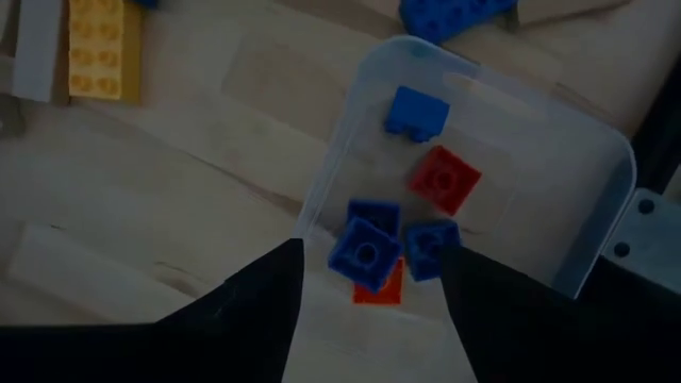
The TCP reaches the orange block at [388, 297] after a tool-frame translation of 2 cm to the right, 8 cm down and 9 cm forward.
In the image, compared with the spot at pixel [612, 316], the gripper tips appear higher.
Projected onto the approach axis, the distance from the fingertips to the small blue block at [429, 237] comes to 10 cm.
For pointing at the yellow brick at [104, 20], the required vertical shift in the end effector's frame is up.
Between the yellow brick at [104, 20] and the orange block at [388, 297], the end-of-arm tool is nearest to the orange block.
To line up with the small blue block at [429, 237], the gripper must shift right.
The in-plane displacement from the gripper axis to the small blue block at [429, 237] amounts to 4 cm to the right and 5 cm down.
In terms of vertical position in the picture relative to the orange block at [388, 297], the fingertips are further up.
